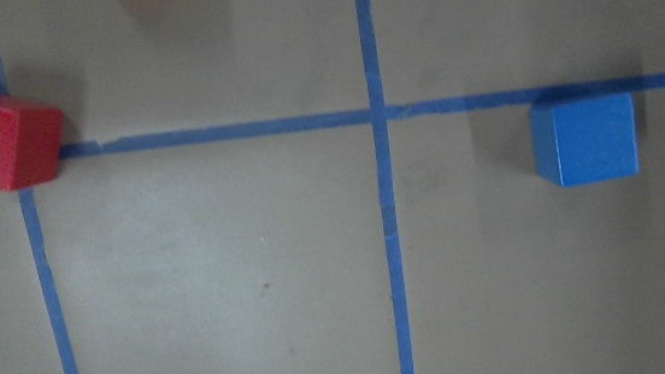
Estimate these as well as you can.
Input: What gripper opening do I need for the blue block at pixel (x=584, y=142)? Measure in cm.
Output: 6.2
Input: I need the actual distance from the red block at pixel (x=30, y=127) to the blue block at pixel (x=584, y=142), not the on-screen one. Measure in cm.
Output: 33.5
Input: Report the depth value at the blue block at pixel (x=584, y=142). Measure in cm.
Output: 33.6
